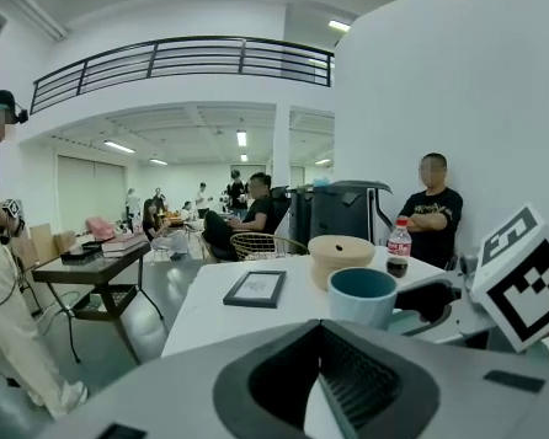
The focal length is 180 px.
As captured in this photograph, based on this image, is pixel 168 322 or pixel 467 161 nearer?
pixel 467 161

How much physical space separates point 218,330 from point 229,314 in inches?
1.88

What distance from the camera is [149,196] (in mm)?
5203

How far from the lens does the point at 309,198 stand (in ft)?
6.81

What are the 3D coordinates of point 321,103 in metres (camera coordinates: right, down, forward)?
(0.691, -1.889, 2.677)

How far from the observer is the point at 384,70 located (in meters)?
1.49

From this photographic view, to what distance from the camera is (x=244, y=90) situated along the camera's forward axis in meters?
2.59

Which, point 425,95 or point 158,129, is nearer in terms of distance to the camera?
point 425,95

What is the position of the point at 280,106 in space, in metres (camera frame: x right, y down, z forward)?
(0.027, -1.744, 2.654)

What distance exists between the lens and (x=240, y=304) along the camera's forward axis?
37.1cm

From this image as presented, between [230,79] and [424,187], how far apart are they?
3.03m

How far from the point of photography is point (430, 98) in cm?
102.7

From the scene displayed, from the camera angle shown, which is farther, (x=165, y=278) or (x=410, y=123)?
(x=165, y=278)

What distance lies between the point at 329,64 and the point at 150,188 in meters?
5.47

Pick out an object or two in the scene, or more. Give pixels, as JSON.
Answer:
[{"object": "cup", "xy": [363, 296]}]

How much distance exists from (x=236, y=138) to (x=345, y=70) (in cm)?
306.6

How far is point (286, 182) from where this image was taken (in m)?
2.85

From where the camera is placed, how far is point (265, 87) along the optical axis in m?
2.61
